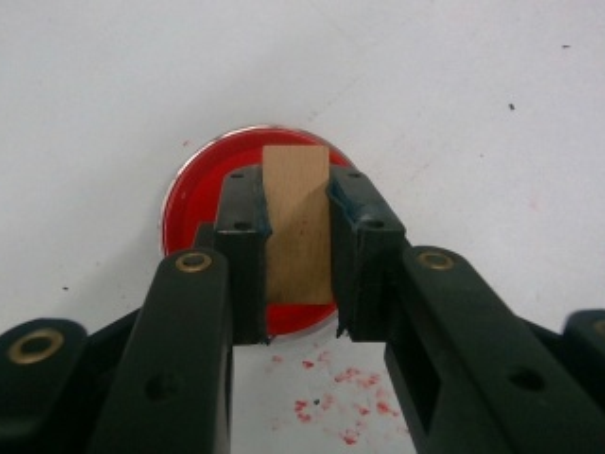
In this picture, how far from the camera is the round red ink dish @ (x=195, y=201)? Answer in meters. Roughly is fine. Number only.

0.15

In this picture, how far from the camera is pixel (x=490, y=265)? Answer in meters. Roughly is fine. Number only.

0.16

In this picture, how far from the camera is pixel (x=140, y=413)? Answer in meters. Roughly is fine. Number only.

0.05

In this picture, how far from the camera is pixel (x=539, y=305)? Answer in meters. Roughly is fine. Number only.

0.16

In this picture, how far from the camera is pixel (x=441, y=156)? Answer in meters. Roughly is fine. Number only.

0.17

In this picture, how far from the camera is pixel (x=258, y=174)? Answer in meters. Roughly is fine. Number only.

0.11

